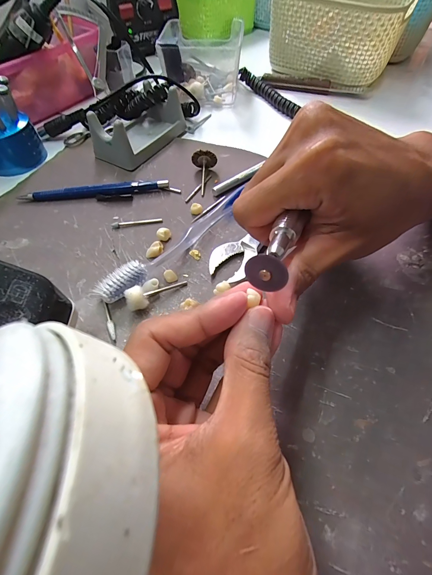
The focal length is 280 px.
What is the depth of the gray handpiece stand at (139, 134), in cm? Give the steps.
Opposite edges: (92, 146), (185, 119)
True size across the view ≈ 10.0 cm
Apparent size = √((185 − 92)² + (146 − 119)²) = 97 px
Distance from the camera = focal length × true size ÷ apparent size = 280 × 10.0 ÷ 97 = 28.9 cm
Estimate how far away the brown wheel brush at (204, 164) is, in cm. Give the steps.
Opposite edges: (192, 153), (204, 195)
True size across the view ≈ 4.0 cm
Apparent size = √((204 − 192)² + (195 − 153)²) = 44 px
Distance from the camera = focal length × true size ÷ apparent size = 280 × 4.0 ÷ 44 = 25.5 cm
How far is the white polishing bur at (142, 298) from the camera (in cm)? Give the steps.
Opposite edges: (125, 299), (187, 284)
True size across the view ≈ 4.4 cm
Apparent size = √((187 − 125)² + (299 − 284)²) = 64 px
Distance from the camera = focal length × true size ÷ apparent size = 280 × 4.4 ÷ 64 = 19.2 cm
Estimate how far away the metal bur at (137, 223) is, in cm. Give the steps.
Opposite edges: (111, 226), (162, 219)
True size across the view ≈ 4.3 cm
Apparent size = √((162 − 111)² + (226 − 219)²) = 51 px
Distance from the camera = focal length × true size ÷ apparent size = 280 × 4.3 ÷ 51 = 23.6 cm
